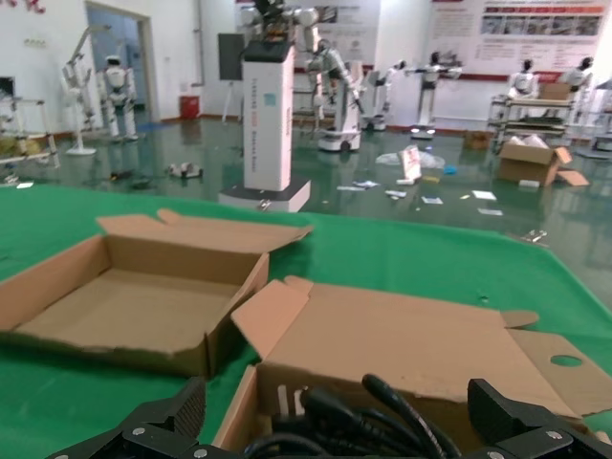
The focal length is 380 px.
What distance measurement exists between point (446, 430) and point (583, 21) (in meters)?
7.294

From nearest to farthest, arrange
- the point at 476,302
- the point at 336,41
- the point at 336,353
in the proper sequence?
the point at 336,353 < the point at 476,302 < the point at 336,41

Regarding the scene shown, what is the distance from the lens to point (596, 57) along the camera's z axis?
556.5 centimetres

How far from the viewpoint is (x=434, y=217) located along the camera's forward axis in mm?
3091

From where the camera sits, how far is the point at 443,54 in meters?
6.058

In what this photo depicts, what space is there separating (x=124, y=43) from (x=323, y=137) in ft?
11.415

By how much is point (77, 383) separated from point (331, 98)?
560.1 centimetres

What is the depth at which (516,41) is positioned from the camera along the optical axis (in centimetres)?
576.0

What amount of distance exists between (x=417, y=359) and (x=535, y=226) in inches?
126.60

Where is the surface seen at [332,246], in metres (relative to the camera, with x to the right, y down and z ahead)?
(0.042, 0.025, 0.645)

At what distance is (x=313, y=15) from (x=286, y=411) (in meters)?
2.746

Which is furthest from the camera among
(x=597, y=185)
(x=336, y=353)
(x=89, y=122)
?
(x=89, y=122)

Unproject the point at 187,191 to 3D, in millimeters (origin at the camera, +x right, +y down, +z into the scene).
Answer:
(-1129, -377, 3519)

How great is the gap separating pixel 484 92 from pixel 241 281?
6.762m

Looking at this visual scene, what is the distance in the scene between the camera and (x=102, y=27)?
5213mm

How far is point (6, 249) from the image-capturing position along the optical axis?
0.588 m

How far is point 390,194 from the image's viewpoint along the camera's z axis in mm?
3648

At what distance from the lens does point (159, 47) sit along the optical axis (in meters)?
6.100

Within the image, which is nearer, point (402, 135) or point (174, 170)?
point (174, 170)

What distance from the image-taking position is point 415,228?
0.732 meters

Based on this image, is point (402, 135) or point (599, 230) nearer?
point (599, 230)

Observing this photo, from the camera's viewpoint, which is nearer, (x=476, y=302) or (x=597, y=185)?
(x=476, y=302)

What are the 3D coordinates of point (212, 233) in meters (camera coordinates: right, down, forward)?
(-0.163, 0.003, 0.643)
